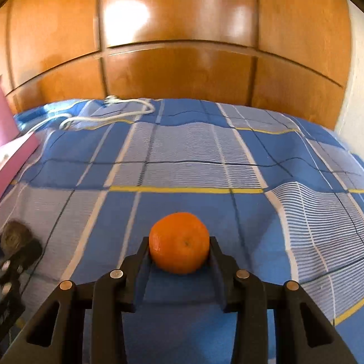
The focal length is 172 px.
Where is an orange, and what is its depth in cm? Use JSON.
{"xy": [179, 242], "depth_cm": 9.5}
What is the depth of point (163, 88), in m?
0.371
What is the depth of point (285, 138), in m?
0.250
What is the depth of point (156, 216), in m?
0.144
